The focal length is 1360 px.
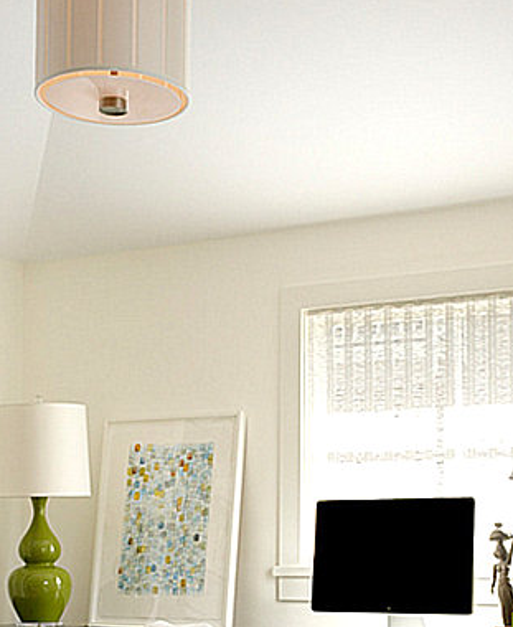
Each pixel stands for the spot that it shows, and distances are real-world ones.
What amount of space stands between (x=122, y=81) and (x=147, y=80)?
74 mm

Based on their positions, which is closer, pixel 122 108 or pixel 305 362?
pixel 122 108

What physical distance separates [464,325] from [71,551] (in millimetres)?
2008

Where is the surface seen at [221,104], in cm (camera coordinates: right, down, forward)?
(-12, -73, 479)

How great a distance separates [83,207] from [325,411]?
129 cm

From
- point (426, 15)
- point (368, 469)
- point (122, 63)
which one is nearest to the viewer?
point (122, 63)

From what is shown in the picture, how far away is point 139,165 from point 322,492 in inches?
57.5

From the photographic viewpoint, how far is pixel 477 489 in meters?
5.05

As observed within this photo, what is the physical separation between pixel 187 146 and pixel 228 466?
4.32ft

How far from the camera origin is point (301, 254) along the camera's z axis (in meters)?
5.54

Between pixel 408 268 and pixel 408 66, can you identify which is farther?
pixel 408 268

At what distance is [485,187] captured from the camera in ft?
16.5

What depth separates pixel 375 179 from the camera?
5.04 metres

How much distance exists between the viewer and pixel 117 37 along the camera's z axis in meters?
2.50

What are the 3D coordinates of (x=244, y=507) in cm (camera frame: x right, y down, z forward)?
(-5, 78, 549)

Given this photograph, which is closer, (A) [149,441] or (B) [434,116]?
(B) [434,116]

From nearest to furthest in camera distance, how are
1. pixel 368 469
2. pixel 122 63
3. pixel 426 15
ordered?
1. pixel 122 63
2. pixel 426 15
3. pixel 368 469

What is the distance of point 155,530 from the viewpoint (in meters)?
5.56

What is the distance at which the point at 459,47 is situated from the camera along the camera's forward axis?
430 centimetres

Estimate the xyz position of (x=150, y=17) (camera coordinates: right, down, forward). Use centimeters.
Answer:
(-20, -55, 254)

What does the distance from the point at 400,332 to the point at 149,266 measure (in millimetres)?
1235

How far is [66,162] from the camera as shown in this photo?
17.4 ft

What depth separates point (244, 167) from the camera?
5102 millimetres
